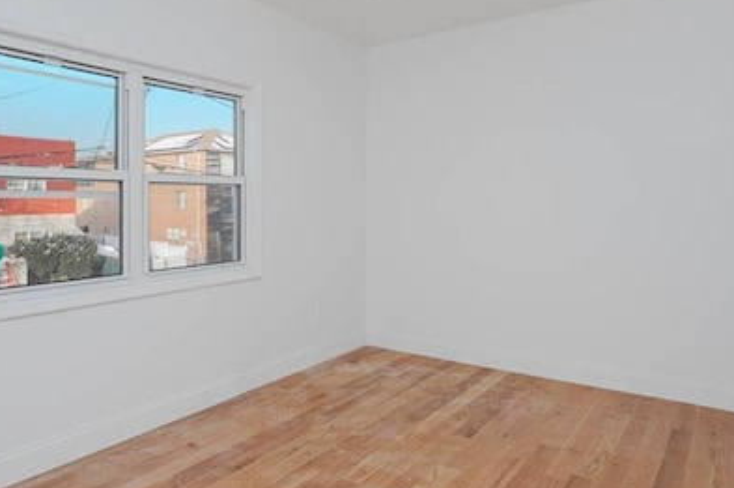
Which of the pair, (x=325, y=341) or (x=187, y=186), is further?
(x=325, y=341)

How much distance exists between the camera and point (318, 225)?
14.4ft

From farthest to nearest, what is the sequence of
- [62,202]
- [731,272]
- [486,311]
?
1. [486,311]
2. [731,272]
3. [62,202]

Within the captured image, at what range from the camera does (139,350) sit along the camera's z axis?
3.13m

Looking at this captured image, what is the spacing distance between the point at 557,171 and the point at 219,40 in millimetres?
2466

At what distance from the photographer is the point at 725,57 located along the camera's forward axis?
330cm

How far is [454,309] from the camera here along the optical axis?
4486 mm

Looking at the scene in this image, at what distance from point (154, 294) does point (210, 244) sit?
2.00ft

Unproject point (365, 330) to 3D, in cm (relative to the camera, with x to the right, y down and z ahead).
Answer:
(-2, 75, 498)

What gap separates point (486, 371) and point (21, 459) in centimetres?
294

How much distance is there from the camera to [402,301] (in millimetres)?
4773

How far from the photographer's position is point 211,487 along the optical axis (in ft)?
8.43

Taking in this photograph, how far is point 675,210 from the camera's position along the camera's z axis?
11.6 ft

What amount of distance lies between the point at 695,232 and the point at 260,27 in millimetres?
3139

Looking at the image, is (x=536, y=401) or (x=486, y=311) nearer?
(x=536, y=401)

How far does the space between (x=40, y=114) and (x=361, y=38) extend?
8.67 feet

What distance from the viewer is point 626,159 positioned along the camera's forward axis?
3.67 metres

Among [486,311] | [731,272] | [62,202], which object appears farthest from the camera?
[486,311]

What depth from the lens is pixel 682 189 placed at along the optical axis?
349cm

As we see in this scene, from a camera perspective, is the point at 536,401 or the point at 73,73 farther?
the point at 536,401

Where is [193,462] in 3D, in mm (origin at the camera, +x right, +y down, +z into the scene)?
(-850, 1060, 2801)

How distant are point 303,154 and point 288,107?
37cm

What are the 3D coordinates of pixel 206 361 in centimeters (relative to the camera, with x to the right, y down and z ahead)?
(-100, 72, 352)
